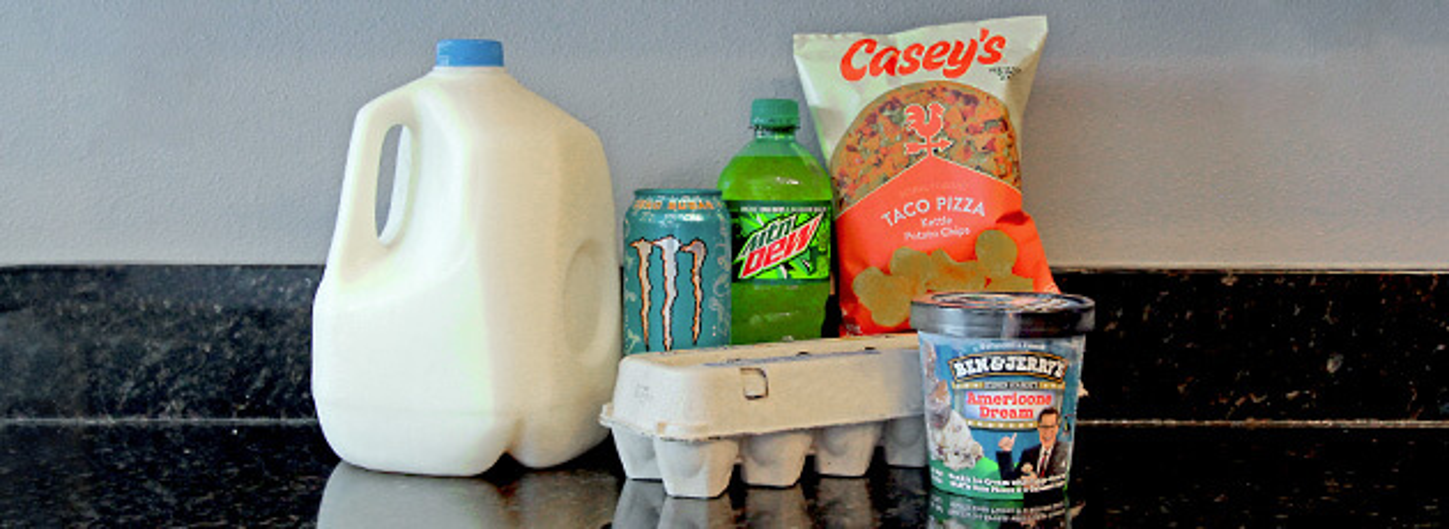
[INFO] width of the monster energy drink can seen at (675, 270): 0.07 metres
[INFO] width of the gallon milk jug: 0.18 metres
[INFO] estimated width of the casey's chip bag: 0.13 metres
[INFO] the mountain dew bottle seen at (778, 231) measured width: 0.07 metres
